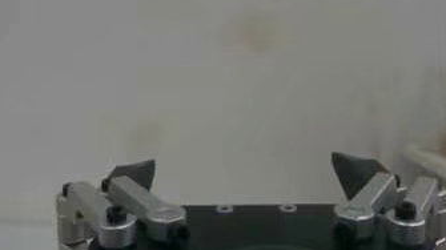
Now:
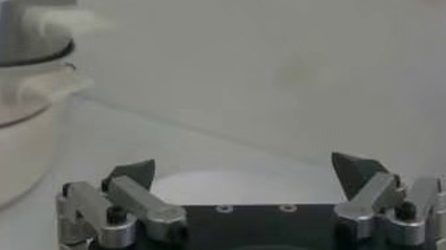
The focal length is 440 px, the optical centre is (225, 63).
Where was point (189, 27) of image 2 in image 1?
[22, 114]
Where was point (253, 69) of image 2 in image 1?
[100, 146]
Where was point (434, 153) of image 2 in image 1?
[295, 191]
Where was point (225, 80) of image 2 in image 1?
[72, 163]
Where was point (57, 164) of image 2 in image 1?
out of view
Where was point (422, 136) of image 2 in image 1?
[281, 177]
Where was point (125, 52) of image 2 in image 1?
out of view
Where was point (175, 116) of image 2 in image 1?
[22, 214]
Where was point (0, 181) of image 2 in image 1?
out of view
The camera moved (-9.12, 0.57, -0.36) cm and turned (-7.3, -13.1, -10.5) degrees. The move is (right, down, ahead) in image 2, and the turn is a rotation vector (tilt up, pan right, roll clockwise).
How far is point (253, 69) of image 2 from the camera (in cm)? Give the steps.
Same point in image 1: (100, 146)
Lens distortion: small
Corrected for the turn = (100, 146) rotated by (7.3, 13.1, 10.5) degrees = (197, 73)
Shift in x = 197 - 253 = -56 px
Pixels from centre = 197 - 225 = -28 px
Depth = (focal length * move right - pixels from centre * move ahead) / shift = (440 * (-9.12) - (-28) * (-0.36)) / (-56) = (-4012.8 - 10.08) / (-56) = -4022.88 / (-56) = 71.8 cm
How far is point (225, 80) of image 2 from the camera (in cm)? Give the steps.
Same point in image 1: (72, 163)
Lens distortion: small
Corrected for the turn = (72, 163) rotated by (7.3, 13.1, 10.5) degrees = (170, 83)
Shift in x = 170 - 225 = -55 px
Pixels from centre = 170 - 225 = -55 px
Depth = (focal length * move right - pixels from centre * move ahead) / shift = (440 * (-9.12) - (-55) * (-0.36)) / (-55) = (-4012.8 - 19.8) / (-55) = -4032.6 / (-55) = 73.3 cm
